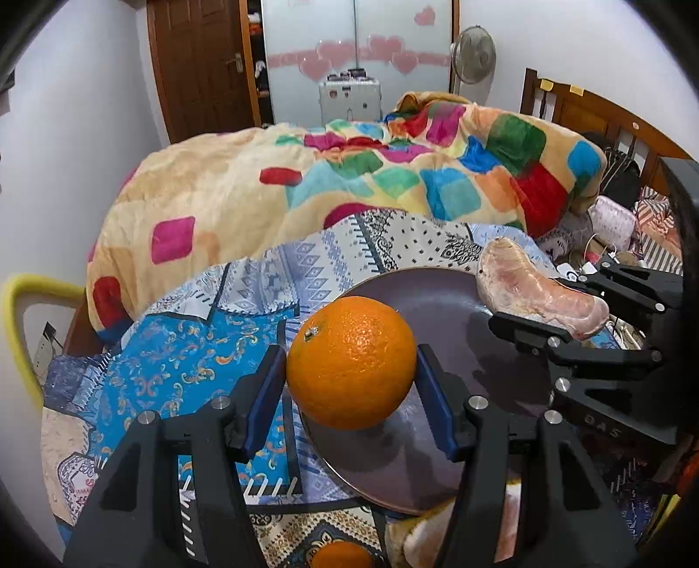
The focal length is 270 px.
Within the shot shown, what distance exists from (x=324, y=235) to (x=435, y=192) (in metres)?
0.237

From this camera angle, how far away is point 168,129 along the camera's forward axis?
1.738m

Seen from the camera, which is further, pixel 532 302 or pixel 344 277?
pixel 344 277

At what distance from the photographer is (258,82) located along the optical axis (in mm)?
1367

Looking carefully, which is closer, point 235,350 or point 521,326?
point 521,326

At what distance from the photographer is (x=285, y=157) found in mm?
559

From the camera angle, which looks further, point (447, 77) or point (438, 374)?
point (447, 77)

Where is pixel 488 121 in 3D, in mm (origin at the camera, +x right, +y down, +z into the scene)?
(352, -409, 529)

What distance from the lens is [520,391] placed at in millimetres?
154

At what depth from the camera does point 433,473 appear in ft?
0.406

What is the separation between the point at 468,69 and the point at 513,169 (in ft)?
3.982

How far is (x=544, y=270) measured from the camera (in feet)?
0.786

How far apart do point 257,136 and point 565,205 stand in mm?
828

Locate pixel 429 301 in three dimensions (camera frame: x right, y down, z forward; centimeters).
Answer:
(6.7, 1.6, 22.1)

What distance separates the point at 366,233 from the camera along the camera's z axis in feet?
1.093

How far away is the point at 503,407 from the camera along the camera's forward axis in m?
0.150

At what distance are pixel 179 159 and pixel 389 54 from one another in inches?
67.25

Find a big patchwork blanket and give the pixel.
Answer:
(350, 184)
